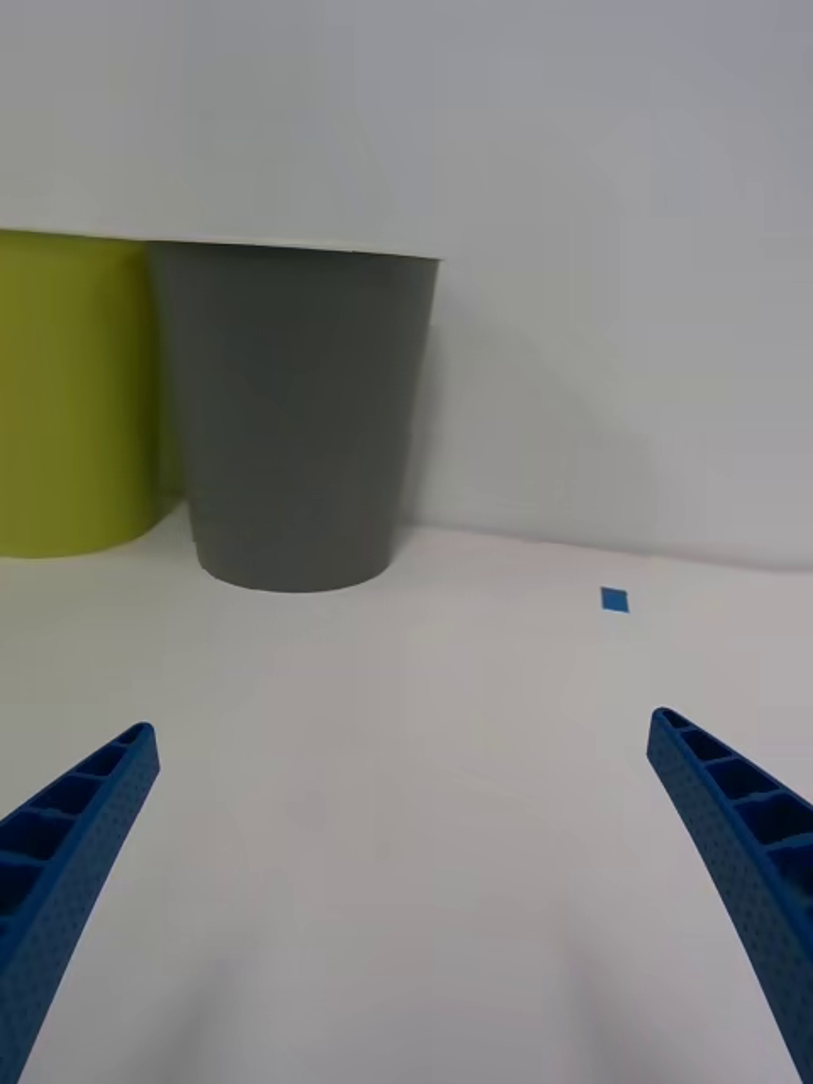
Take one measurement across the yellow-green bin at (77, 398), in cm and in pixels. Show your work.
Physical size ≈ 22.5 cm
Edges: (79, 237), (79, 553)
Size in pixels = 553 − 237 = 316 px
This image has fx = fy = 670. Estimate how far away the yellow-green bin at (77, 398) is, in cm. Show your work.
Distance = focal length × physical size / size in pixels = 670 × 22.5 / 316 = 47.7 cm
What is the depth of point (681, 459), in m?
0.561
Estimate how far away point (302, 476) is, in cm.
43.5
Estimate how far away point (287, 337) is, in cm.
39.0
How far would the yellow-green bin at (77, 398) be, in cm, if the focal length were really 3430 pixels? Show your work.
Distance = focal length × physical size / size in pixels = 3430 × 22.5 / 316 = 244.2 cm
